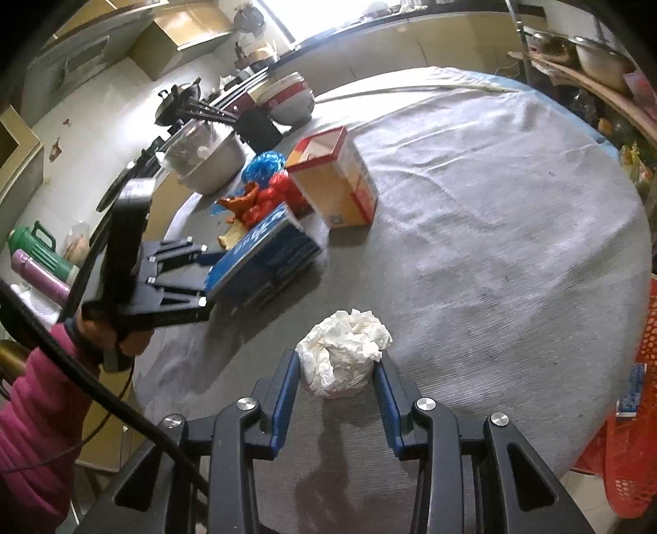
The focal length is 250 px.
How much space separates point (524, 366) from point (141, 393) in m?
0.442

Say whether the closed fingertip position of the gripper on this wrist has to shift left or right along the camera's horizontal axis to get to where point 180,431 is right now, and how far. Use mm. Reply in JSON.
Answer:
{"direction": "left", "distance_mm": 49}

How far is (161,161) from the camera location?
0.424 meters

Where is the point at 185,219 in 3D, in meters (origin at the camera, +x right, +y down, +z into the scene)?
(-0.346, -0.165, 0.506)

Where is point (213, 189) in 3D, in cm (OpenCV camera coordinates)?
(-26.0, -22.0, 47.8)

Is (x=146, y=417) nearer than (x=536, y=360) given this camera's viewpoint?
No

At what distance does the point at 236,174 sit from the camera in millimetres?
482

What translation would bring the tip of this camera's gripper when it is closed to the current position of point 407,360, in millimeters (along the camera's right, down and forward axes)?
(46, 7, 20)

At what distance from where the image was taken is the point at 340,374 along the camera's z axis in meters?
0.117

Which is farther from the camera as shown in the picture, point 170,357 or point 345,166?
point 170,357

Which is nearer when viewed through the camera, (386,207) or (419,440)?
(419,440)

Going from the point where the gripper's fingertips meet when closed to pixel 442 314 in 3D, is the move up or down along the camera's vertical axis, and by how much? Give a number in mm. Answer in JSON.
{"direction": "up", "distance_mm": 21}

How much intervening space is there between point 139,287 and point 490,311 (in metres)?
0.263

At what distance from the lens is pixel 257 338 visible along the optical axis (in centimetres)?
21.7

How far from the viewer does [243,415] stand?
2.80 inches

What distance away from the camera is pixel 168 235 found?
511 millimetres

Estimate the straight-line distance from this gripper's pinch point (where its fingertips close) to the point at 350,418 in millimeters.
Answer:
50

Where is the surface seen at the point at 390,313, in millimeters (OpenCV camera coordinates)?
(40, 17, 170)

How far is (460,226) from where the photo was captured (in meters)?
0.175

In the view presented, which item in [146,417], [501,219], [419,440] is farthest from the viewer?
[146,417]

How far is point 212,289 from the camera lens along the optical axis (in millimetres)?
190

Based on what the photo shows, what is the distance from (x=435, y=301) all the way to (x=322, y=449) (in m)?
0.124

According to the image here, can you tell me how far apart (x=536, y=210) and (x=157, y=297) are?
0.313 metres

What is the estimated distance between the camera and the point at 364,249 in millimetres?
209

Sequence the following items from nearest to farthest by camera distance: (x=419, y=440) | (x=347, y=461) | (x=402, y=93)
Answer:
1. (x=419, y=440)
2. (x=347, y=461)
3. (x=402, y=93)

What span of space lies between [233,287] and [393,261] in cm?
13.0

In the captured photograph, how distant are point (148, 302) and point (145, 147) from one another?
1.422 m
